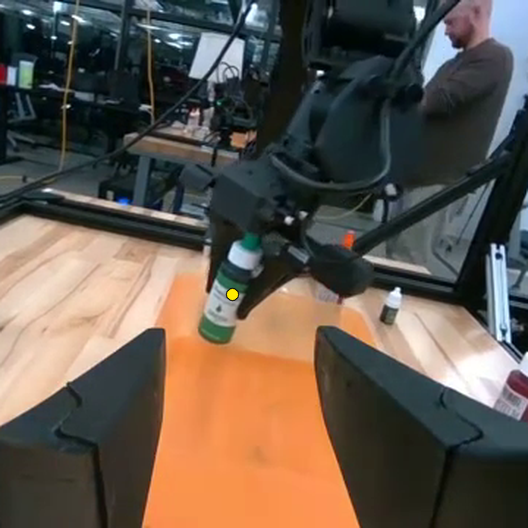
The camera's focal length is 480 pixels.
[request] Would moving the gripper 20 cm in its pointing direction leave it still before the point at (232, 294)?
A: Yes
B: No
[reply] A
